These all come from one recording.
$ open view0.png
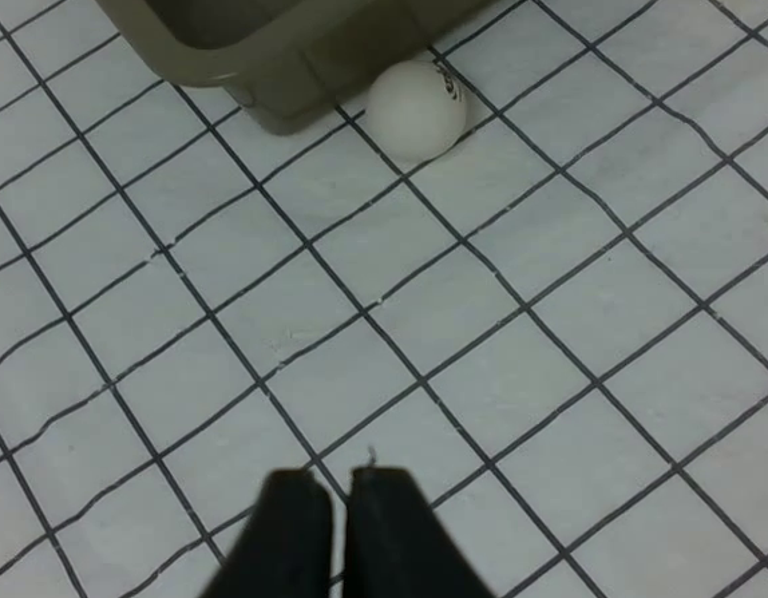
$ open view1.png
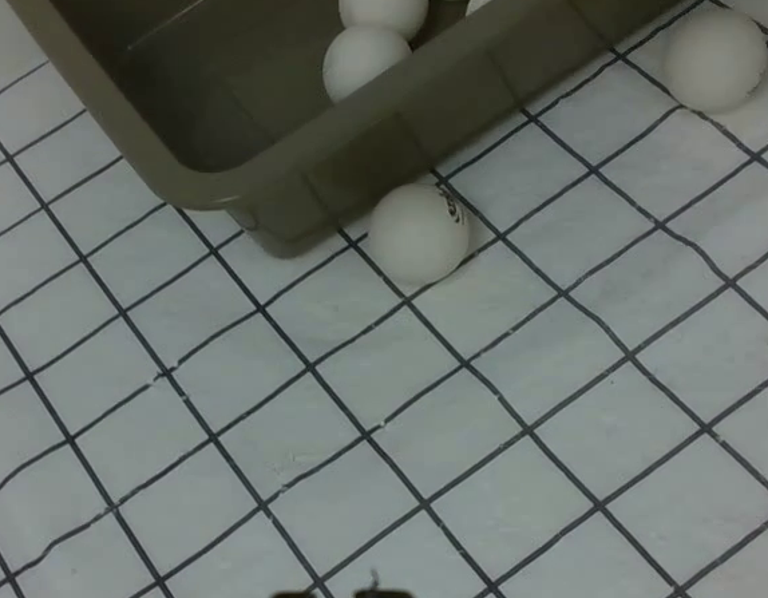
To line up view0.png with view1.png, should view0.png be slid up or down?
Down
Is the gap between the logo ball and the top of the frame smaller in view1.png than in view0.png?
No
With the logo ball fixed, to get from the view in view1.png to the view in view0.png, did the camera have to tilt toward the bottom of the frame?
Yes
